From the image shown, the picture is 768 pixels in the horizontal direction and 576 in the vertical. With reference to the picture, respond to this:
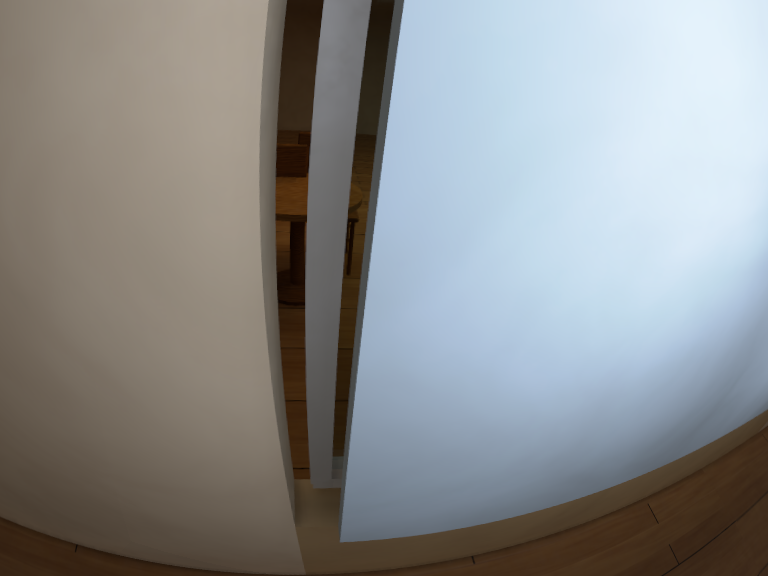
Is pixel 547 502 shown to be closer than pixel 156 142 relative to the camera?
No

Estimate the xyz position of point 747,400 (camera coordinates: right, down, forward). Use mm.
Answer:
(1225, 379, 795)

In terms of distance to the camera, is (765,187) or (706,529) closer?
(765,187)

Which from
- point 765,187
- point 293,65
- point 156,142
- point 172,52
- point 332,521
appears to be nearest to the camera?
point 172,52

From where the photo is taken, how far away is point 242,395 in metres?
0.479

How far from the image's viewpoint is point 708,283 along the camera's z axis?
0.399m

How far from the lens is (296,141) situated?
6783mm

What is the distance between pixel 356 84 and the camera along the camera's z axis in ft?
1.212

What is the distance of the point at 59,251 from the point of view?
0.318 meters

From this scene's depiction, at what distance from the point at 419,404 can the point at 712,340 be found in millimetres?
560

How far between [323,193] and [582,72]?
31.1cm

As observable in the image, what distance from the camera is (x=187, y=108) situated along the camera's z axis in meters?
0.276

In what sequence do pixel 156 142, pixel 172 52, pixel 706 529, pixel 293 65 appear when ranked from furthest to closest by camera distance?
pixel 293 65
pixel 706 529
pixel 156 142
pixel 172 52

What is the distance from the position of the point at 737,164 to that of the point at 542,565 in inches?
60.92

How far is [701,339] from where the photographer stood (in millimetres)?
476

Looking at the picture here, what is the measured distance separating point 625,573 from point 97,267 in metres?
2.004

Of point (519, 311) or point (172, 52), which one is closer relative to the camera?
point (172, 52)

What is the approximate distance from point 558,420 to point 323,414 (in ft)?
1.347

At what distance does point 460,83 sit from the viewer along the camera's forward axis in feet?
0.759

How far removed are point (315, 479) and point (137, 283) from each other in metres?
0.647

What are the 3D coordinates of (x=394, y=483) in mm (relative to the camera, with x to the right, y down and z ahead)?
(16, 301, 522)

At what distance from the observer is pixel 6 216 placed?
10.89 inches

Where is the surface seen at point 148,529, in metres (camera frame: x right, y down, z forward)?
(-0.660, 0.677, 0.749)
